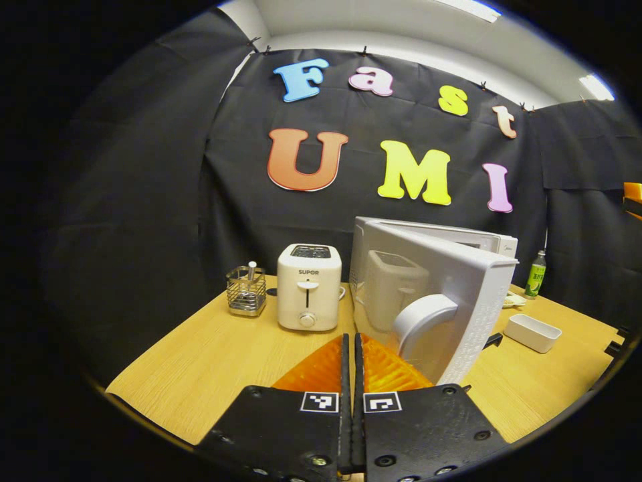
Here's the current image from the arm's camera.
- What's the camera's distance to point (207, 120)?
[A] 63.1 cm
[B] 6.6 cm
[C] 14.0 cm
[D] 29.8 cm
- A
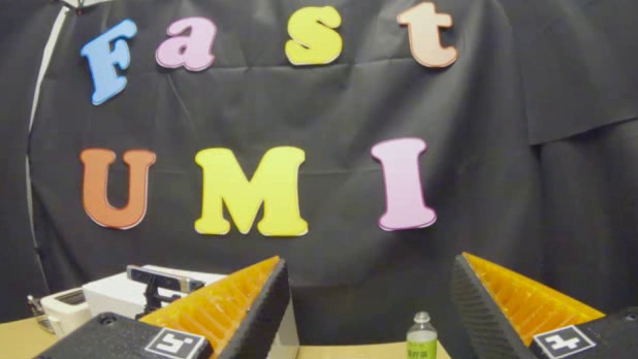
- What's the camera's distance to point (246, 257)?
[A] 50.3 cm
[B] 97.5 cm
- B
